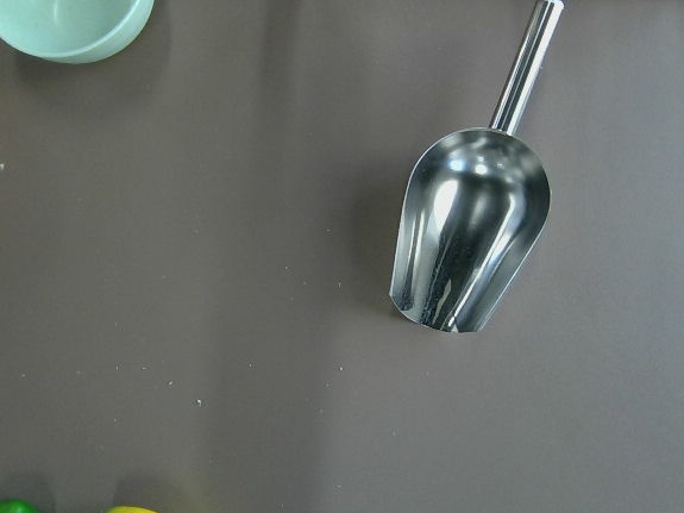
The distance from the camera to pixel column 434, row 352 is 41.8 centimeters.
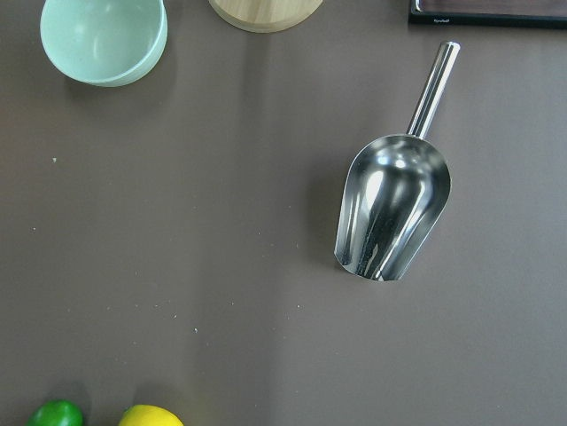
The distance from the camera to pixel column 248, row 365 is 43.5 centimeters.
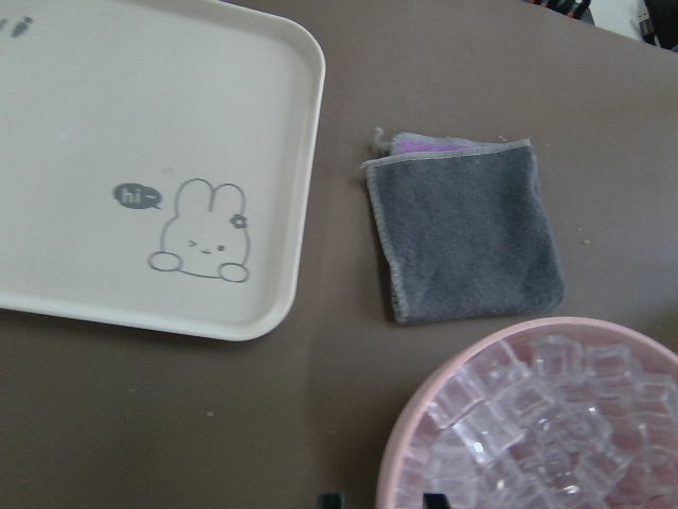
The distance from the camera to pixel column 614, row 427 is 27.1 centimeters.
